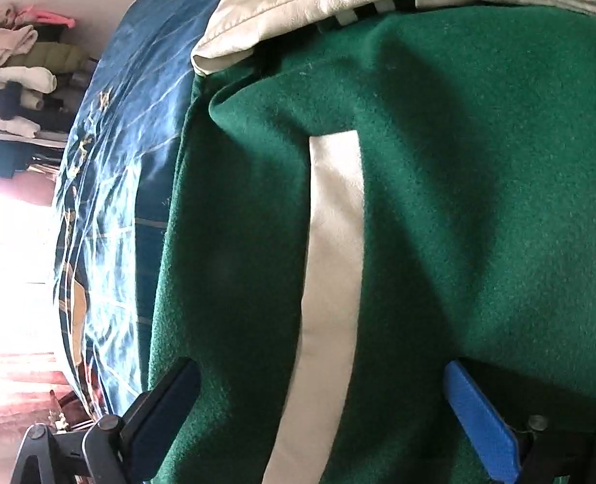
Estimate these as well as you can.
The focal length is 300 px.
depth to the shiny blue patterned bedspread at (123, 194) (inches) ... 9.1
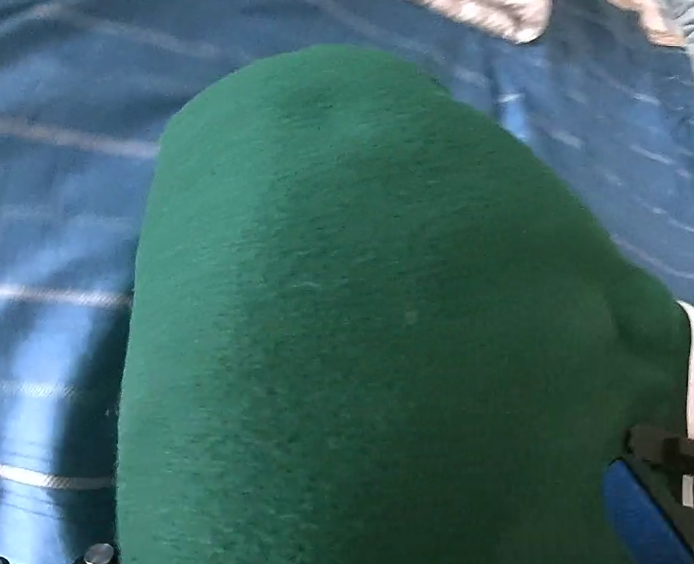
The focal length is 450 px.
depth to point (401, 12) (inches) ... 10.2
